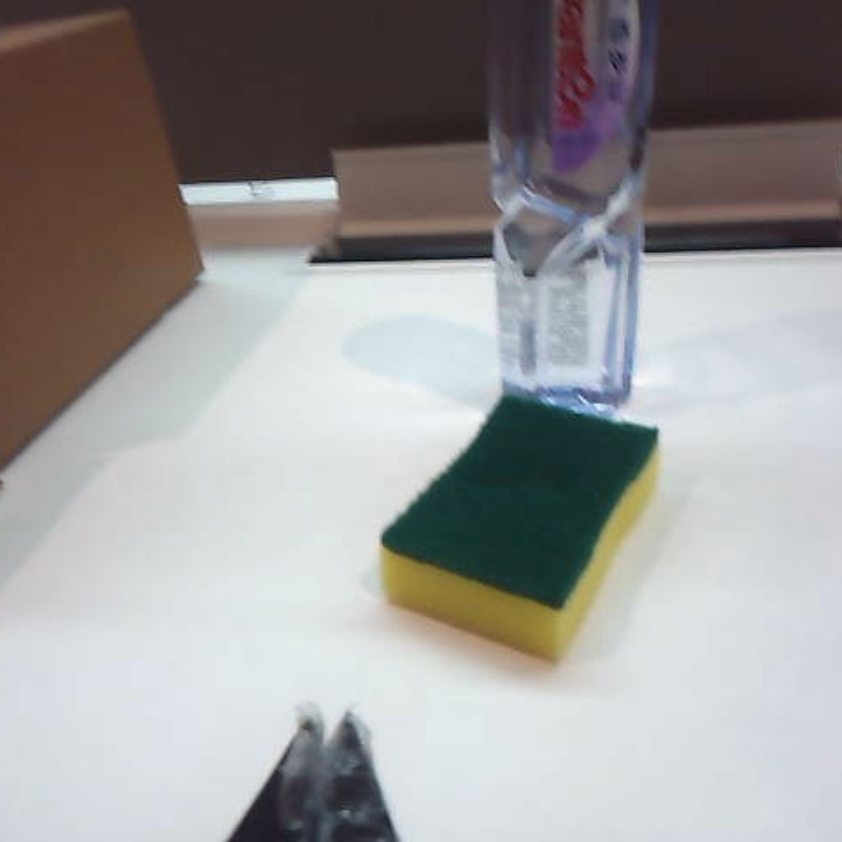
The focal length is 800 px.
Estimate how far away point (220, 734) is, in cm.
25.2
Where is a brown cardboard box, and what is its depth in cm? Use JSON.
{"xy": [14, 223], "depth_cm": 38.9}
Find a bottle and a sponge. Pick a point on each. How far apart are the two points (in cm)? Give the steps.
Bottle: at (567, 60), depth ~ 27.9 cm
Sponge: at (500, 551), depth ~ 26.8 cm
Gap in the image plane ~ 17.1 cm
Depth gap = 27.9 - 26.8 = 1.1 cm
Straight-line distance = sqrt(gap in the image plane**2 + depth gap**2) = sqrt(17.1**2 + 1.1**2) = 17.1 cm
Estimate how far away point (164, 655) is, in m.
0.28
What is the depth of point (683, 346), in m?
0.42
